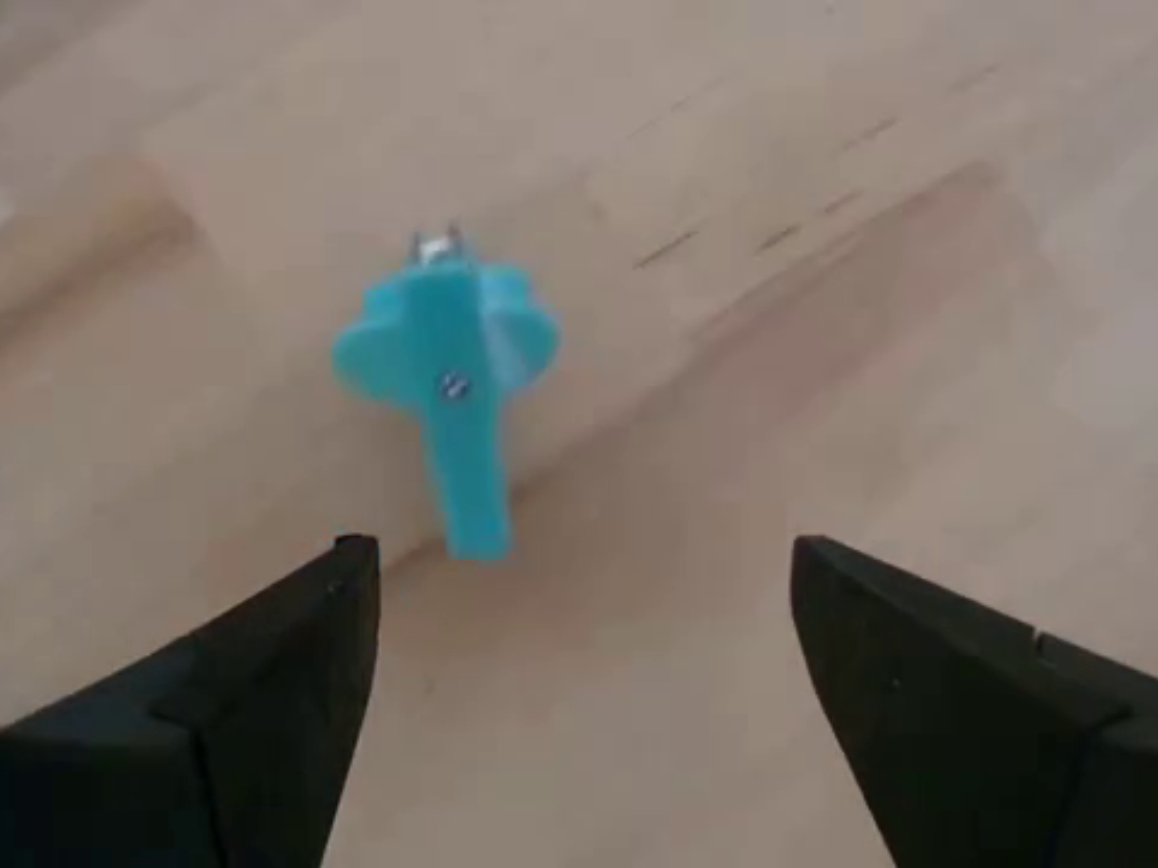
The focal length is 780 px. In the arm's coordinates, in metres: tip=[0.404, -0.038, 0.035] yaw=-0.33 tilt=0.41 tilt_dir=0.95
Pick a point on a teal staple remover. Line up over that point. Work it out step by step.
Teal staple remover: pixel (449, 345)
Where the gripper would land: (548, 547)
Error right in the picture ≈ -0.021 m
Error up in the picture ≈ 0.032 m
Picture right, in the arm's axes = (cos(yaw), sin(yaw)) = (cos(-0.33), sin(-0.33)) = (0.946, -0.324)
Picture up, in the arm's axes = (-sin(yaw), cos(yaw)) = (0.324, 0.946)
Move = error right · picture right + error up · picture up = -0.021 · (0.946, -0.324) + 0.032 · (0.324, 0.946) = (-0.009, 0.037) m
Target = tip + move = (0.404, -0.038) + (-0.009, 0.037) = (0.395, -0.001) m
Distance to move = √((-0.009)² + 0.037²) = 0.038 m
Lined up before moving (within 0.02 m)? 0.038 ≥ 0.02, so no
